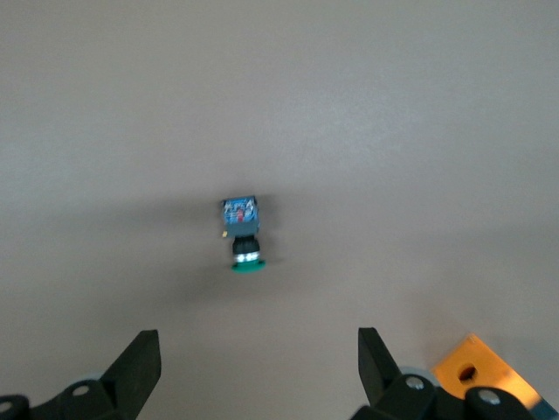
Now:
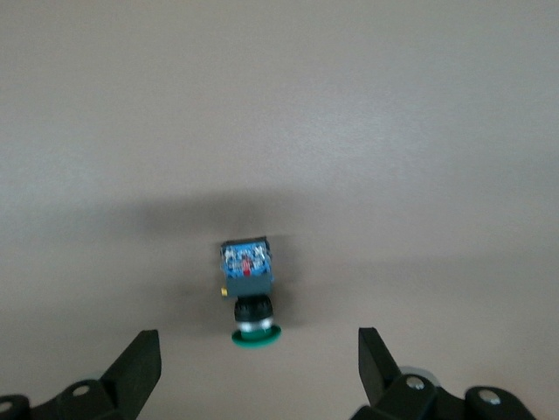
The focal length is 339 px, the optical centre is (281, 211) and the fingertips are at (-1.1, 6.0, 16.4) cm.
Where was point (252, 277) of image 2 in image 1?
[244, 223]
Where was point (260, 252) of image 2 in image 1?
[250, 205]
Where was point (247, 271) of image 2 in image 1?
[240, 219]
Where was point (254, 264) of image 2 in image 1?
[245, 213]
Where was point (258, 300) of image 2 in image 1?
[249, 239]
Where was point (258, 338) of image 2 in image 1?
[249, 265]
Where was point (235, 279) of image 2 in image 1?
[232, 224]
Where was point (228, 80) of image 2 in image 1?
[225, 81]
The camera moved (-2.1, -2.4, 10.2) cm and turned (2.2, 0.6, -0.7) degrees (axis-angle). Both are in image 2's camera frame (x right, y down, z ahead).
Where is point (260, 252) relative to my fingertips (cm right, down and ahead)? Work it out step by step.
In image 1: (250, 205)
Lens distortion: small
Corrected for the turn = (250, 205) rotated by (-2.2, -0.6, 0.7) degrees = (246, 218)
Parallax in y = 218 - 252 = -34 px
Pixels from centre = 218 - 211 = 7 px
Depth = (focal length * move down - pixels from centre * move ahead) / parallax = (339 * (-2.4) - 7 * 10.2) / (-34) = (-813.6 - 71.4) / (-34) = -885 / (-34) = 26.0 cm
Right of the camera = (x - centre x) * depth / focal length = (260 - 281) * 26.0 / 339 = -1.6 cm
Down from the camera = (y - centre y) * depth / focal length = (252 - 211) * 26.0 / 339 = 3.1 cm
From the fingertips = (right, down, depth) - fingertips = (-1.6, 3.1, 26.0) - (-1.1, 6.0, 16.4) = (-0.5, -2.9, 9.6) cm
Between the fingers? no
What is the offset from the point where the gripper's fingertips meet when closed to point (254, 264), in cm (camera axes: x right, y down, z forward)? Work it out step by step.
In image 1: (245, 213)
Lens distortion: small
Corrected for the turn = (245, 213) rotated by (-2.2, -0.6, 0.7) degrees = (241, 226)
Parallax in y = 226 - 264 = -38 px
Pixels from centre = 226 - 211 = 15 px
Depth = (focal length * move down - pixels from centre * move ahead) / parallax = (339 * (-2.4) - 15 * 10.2) / (-38) = (-813.6 - 153) / (-38) = -966.6 / (-38) = 25.4 cm
Right of the camera = (x - centre x) * depth / focal length = (254 - 281) * 25.4 / 339 = -2.0 cm
Down from the camera = (y - centre y) * depth / focal length = (264 - 211) * 25.4 / 339 = 4.0 cm
From the fingertips = (right, down, depth) - fingertips = (-2.0, 4.0, 25.4) - (-1.1, 6.0, 16.4) = (-0.9, -2.0, 9.0) cm
Between the fingers? no
